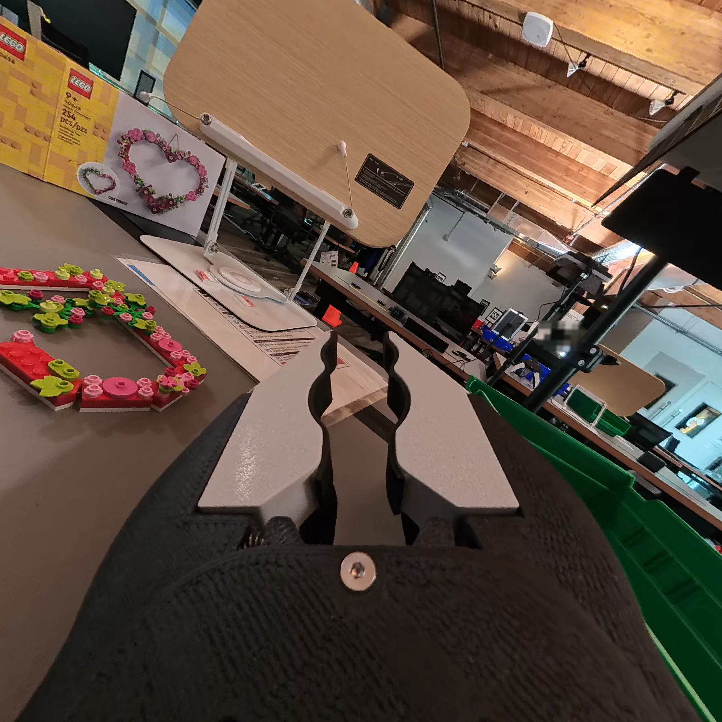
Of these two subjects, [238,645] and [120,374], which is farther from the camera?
[120,374]

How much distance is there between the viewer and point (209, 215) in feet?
12.770

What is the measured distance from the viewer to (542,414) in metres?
1.452

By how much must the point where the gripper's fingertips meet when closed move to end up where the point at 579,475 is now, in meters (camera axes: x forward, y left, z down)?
(0.154, -0.222, 0.130)

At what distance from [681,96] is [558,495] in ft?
14.806

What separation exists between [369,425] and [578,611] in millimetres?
274

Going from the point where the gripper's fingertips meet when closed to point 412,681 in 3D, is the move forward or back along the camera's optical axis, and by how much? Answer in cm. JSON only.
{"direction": "back", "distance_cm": 11.4}

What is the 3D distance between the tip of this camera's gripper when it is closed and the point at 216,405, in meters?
0.134

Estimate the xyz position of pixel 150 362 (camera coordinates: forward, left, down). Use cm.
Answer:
(22.1, 15.4, 0.1)

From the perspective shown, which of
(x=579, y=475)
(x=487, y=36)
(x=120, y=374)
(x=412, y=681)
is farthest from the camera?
(x=487, y=36)

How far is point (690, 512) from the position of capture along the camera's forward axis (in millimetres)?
1316

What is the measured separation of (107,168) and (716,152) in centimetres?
69.3

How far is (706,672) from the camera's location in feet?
0.666

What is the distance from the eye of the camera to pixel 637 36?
2.236 meters

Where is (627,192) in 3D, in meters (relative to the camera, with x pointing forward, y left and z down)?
(3.562, -3.137, -1.979)

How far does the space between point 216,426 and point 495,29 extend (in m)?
5.000

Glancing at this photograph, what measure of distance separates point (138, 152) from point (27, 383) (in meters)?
0.421

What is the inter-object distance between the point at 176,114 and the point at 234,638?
50.0 cm

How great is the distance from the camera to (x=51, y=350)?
7.32 inches

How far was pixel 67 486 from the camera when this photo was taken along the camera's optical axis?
13.3 centimetres

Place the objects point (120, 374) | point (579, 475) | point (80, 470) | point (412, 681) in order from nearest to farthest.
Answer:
point (412, 681) < point (80, 470) < point (120, 374) < point (579, 475)

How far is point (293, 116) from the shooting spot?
373 mm

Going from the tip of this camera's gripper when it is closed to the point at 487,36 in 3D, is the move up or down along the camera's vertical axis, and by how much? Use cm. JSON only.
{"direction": "up", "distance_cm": 362.1}

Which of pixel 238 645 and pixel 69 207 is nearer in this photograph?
pixel 238 645

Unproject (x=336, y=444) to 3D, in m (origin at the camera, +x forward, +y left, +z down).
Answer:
(0.262, 0.021, 0.072)

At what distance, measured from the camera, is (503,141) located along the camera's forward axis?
4668mm

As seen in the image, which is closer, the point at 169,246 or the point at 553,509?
the point at 553,509
